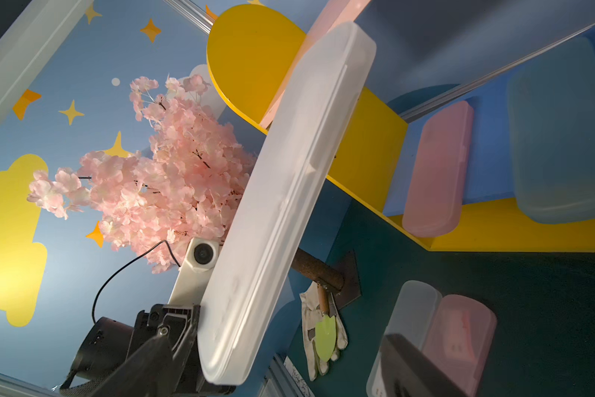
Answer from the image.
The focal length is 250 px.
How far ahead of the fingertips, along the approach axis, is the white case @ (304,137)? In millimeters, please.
84 mm.
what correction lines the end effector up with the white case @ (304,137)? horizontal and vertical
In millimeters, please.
Right: 19 mm; up: 58 mm.
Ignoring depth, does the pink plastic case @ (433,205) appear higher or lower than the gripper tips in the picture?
Higher.
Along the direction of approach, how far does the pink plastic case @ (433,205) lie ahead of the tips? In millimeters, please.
253 mm.
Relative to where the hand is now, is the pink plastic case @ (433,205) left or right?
Right.
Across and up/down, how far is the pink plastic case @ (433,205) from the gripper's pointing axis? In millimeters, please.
Right: 226 mm; down: 62 mm.
